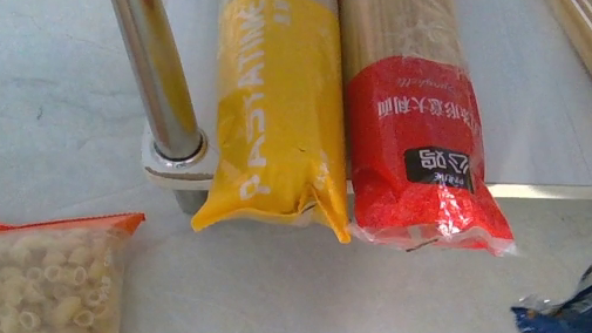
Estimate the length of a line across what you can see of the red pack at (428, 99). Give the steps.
Physical size ≈ 7.5 cm
Edge pixels: (345, 105), (475, 96)
Size in the image = √((475 - 345)² + (105 - 96)²) = 130 px
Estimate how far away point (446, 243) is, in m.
0.231
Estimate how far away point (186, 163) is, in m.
0.249
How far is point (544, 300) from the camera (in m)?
0.313
